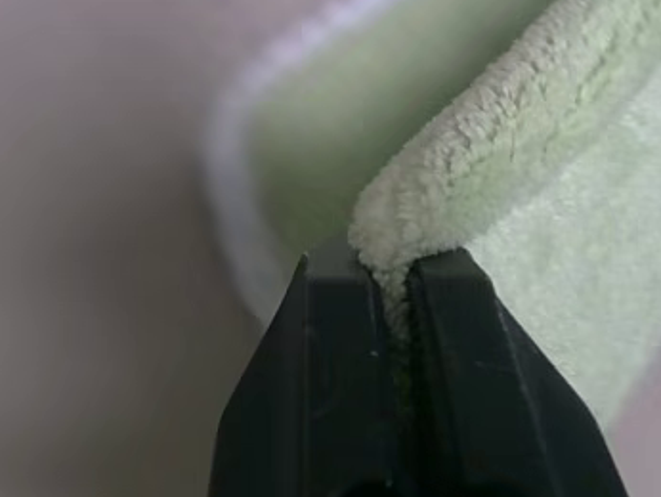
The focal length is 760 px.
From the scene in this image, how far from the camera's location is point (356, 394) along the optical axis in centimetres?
6.4

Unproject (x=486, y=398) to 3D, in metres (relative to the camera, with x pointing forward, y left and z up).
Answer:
(0.065, -0.013, -0.012)

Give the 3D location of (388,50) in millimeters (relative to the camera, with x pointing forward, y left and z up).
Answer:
(172, -13, 46)

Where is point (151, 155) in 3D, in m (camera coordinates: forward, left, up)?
(0.145, 0.035, 0.018)

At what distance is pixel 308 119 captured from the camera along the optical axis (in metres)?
0.16

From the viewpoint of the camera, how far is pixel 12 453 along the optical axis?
119 millimetres

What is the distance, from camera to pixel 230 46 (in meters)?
0.16

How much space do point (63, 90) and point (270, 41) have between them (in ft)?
0.15

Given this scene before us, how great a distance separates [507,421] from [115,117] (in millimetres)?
108

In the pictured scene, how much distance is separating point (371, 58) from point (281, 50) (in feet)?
0.07

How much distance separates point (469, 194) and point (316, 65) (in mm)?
92

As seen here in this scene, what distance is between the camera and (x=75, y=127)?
14.3 centimetres

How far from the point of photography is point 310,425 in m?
0.06

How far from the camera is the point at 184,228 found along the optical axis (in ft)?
0.47

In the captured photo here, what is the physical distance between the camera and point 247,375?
6.8 cm

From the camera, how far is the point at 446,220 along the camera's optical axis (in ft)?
0.26
